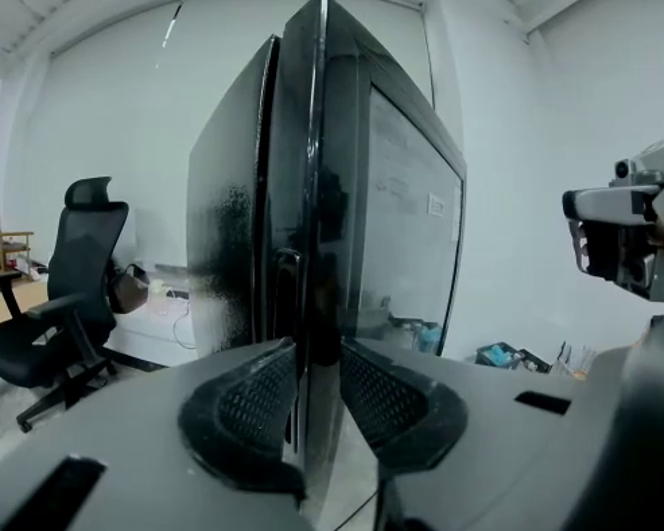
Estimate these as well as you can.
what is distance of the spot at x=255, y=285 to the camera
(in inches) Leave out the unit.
4.3
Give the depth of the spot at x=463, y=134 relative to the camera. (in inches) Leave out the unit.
31.8
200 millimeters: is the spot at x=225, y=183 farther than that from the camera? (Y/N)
N.
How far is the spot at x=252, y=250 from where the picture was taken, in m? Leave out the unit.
0.107
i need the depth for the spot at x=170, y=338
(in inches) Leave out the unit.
33.3
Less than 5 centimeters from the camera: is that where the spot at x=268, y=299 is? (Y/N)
N.
